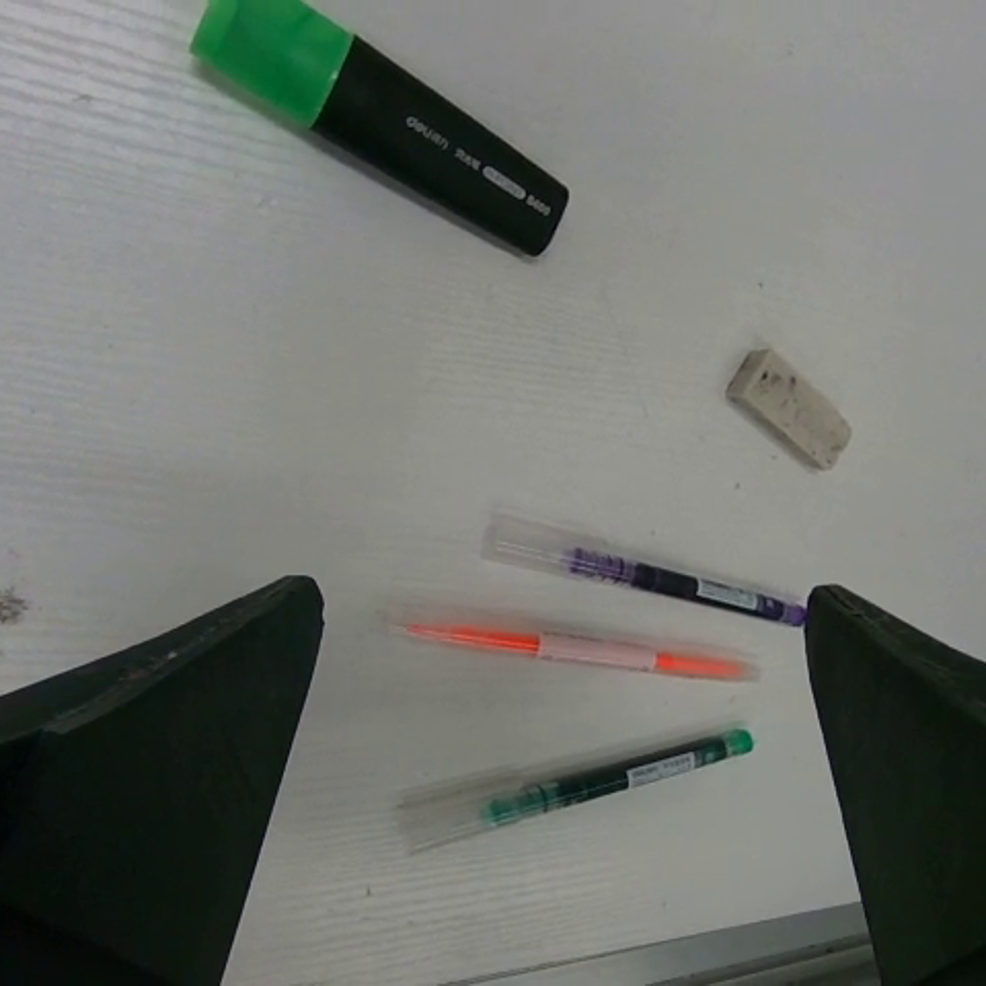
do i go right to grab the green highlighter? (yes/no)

No.

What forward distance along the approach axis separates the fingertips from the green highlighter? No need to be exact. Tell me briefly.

Estimated 13 cm.

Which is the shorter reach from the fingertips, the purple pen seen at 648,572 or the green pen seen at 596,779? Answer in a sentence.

The purple pen is nearest.

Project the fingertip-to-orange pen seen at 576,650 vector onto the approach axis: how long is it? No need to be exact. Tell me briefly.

6 cm or so.

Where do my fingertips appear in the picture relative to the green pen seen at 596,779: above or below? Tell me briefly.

In the picture, the fingertips are above the green pen seen at 596,779.

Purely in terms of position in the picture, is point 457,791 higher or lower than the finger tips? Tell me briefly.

In the picture, point 457,791 appears lower than the finger tips.

